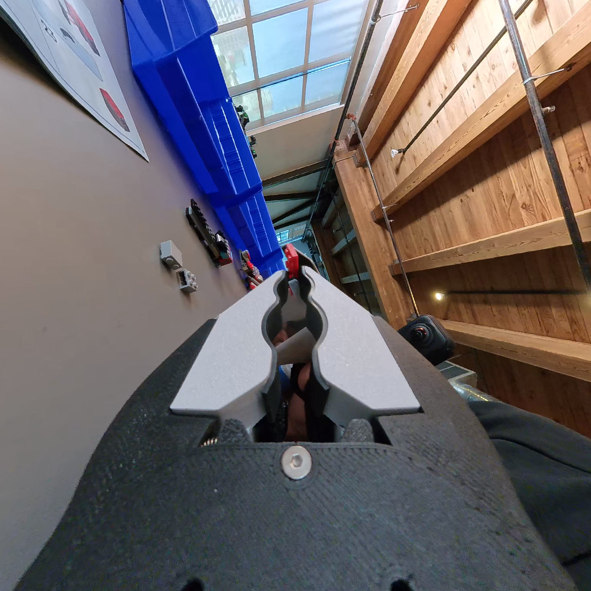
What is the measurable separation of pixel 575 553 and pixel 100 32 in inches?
21.81

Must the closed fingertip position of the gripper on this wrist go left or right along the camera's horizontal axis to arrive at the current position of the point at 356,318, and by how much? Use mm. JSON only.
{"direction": "right", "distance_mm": 23}

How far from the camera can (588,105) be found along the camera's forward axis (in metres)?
1.830

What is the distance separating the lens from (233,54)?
287.0 cm

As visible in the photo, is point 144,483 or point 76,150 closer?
point 144,483

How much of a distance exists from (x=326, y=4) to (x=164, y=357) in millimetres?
4069

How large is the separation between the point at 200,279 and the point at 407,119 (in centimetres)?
467.1

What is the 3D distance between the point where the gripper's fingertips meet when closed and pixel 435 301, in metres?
5.040

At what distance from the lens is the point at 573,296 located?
234.8 centimetres

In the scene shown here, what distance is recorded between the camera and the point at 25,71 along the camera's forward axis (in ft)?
0.384

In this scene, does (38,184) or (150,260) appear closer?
(38,184)

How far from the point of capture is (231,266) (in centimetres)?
46.3

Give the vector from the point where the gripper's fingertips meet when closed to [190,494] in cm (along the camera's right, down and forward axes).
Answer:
(-2.0, 5.3, -10.6)

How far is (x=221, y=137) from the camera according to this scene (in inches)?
19.50

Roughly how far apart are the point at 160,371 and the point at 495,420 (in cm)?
37.4

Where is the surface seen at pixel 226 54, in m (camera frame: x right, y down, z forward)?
(-0.789, -2.762, 2.843)

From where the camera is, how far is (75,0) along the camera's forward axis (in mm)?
191

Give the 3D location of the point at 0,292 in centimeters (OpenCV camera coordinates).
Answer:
(-9.0, -0.1, 7.6)

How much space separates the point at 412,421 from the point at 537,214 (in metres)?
3.403

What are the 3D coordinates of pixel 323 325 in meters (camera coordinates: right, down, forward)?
(0.010, 0.011, 0.092)

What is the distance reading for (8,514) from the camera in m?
0.061

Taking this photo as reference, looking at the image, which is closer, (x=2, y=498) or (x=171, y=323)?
(x=2, y=498)

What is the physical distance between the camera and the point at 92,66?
0.596ft

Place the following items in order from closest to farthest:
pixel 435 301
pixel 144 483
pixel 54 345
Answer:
pixel 144 483 → pixel 54 345 → pixel 435 301

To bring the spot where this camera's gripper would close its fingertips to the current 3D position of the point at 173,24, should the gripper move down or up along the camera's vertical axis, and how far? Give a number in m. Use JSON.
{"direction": "up", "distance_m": 0.291}

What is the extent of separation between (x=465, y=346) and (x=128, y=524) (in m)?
4.886

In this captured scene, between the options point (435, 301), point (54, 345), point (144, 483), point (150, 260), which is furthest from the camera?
point (435, 301)
